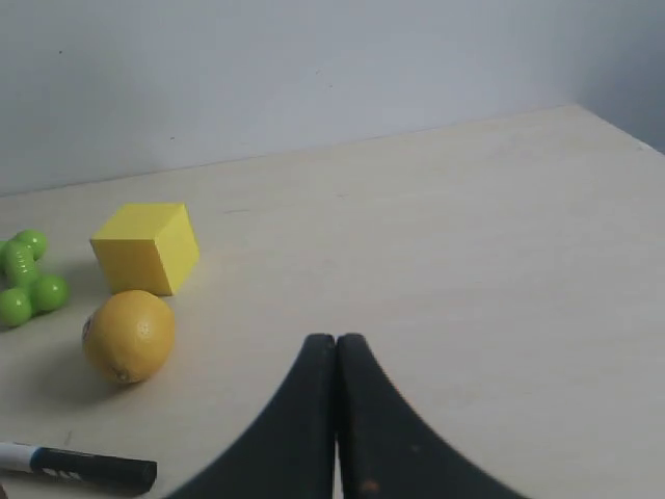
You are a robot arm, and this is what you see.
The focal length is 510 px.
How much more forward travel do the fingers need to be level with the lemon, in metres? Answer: Roughly 0.192 m.
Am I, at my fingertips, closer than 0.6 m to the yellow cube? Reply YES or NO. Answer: YES
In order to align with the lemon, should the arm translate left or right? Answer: Left.
